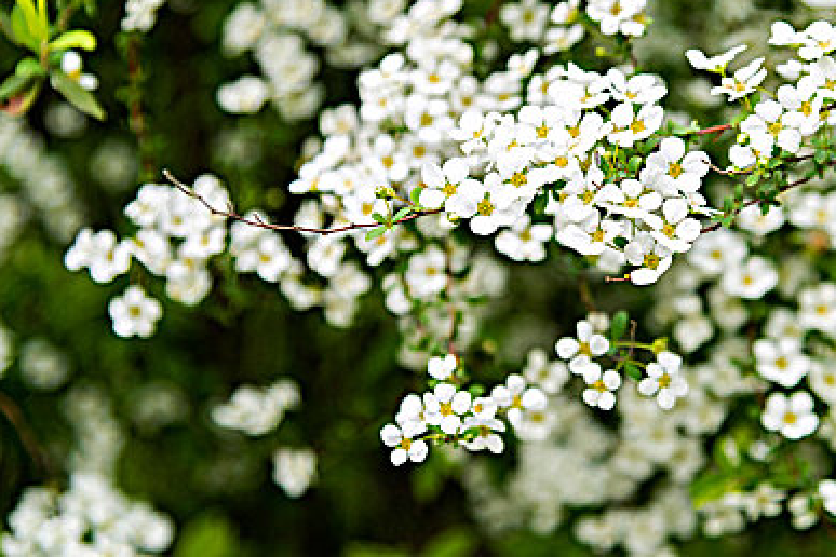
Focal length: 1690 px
Looking through the camera, the bunch of white blooms at (x=258, y=406) is about 36.5 cm away.
The depth at the point at (x=68, y=348) is 42.6 cm.
Measured point to point, the point at (x=48, y=160) and the bunch of white blooms at (x=258, y=406) are 11.2 cm apart.
From the lens, the point at (x=519, y=307) is about 44.4 cm away.
The distance from the point at (x=65, y=318) to the point at (x=68, y=348) is 2.1 cm.
From where the picture was taken, the point at (x=65, y=318) is about 40.8 cm away.
The z-distance from the camera to the point at (x=48, y=160) is 43.7 cm.
